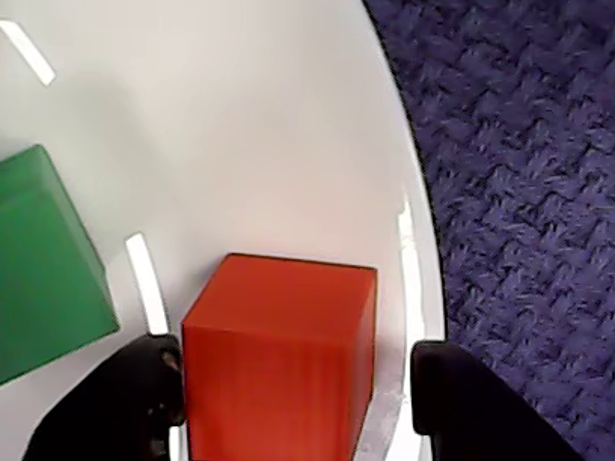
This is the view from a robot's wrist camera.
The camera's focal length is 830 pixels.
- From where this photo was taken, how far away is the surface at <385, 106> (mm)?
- approx. 125mm
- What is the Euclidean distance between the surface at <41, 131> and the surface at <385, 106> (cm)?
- approx. 5.2cm
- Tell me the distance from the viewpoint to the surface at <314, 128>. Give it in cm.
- approx. 12.4cm
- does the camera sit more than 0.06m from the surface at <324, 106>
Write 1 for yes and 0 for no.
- 1
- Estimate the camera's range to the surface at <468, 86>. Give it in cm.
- approx. 12.6cm
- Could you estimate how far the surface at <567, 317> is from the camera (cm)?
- approx. 14.0cm
